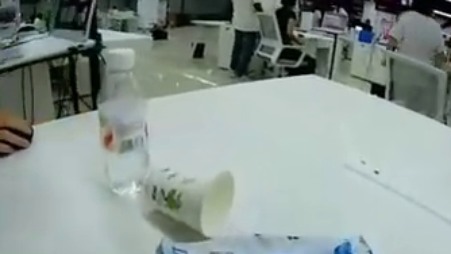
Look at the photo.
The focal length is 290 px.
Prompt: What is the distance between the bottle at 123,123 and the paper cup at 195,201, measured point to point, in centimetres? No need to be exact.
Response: 12 cm.

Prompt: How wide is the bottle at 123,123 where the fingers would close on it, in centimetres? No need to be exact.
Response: 5 cm.

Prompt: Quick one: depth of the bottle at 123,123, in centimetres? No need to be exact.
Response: 31 cm.

